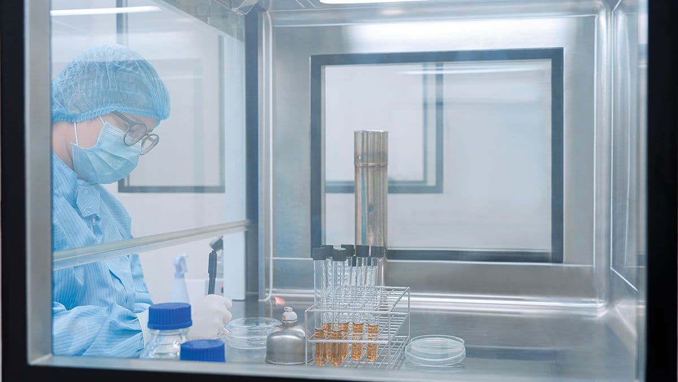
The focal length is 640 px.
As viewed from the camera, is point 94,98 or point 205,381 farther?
point 94,98

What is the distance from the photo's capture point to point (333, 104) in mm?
1663

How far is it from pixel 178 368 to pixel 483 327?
2.64ft

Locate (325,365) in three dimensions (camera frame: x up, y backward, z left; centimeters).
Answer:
(-22, -81, 2)

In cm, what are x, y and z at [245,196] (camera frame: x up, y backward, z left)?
(-1, -174, 25)

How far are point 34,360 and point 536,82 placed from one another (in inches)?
49.2

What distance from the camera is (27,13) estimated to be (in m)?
0.80

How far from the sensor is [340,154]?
1.65 m

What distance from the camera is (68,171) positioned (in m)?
1.33

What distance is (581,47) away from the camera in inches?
59.9

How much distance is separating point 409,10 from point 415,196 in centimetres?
46

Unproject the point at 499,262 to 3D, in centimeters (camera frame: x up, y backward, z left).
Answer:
(-17, -157, -39)

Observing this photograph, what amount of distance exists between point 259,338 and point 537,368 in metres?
0.47

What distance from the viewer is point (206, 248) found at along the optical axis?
157 centimetres

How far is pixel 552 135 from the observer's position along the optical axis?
5.10ft

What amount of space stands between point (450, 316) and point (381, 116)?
0.53 meters

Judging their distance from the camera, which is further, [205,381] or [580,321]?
[580,321]

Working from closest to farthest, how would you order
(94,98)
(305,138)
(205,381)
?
1. (205,381)
2. (94,98)
3. (305,138)

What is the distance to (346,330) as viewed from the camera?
1.17 m

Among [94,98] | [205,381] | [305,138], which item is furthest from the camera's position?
[305,138]

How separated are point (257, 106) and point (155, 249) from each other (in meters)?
0.55

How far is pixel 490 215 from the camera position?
62.8 inches

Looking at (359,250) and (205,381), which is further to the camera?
(359,250)
